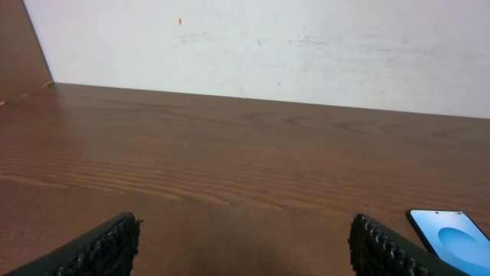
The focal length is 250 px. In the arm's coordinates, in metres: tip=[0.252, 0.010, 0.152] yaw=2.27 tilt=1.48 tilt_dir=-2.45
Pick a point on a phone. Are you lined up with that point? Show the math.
Phone: at (452, 236)
Spot straight below the gripper: below the image
Gap right in the image ≈ 0.252 m
Gap up in the image ≈ 0.124 m
Image right, in the arm's axes = (cos(yaw), sin(yaw)) = (cos(2.27), sin(2.27)) = (-0.644, 0.765)
Image up, in the arm's axes = (-sin(yaw), cos(yaw)) = (-0.765, -0.644)
Move = gap right · image right + gap up · image up = 0.252 · (-0.644, 0.765) + 0.124 · (-0.765, -0.644) = (-0.257, 0.113) m
New position = tip + move = (0.252, 0.010) + (-0.257, 0.113) = (-0.005, 0.123) m
Length of the move = √((-0.257)² + 0.113²) = 0.281 m
Lined up (within 0.02 m)? 0.281 ≥ 0.02, so no
